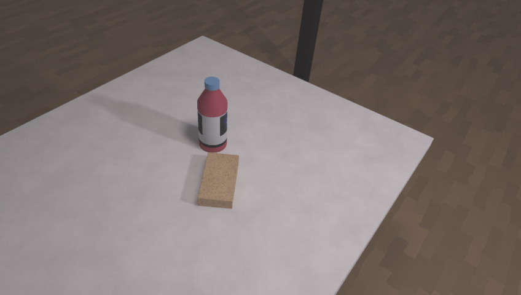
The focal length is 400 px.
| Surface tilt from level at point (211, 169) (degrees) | 0° |
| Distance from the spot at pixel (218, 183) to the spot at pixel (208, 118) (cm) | 13.3 cm |
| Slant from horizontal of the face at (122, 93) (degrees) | 0° |
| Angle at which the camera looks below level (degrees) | 42° |
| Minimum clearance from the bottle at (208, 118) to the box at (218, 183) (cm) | 2.3 cm |
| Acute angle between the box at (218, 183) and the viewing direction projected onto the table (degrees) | 0° |
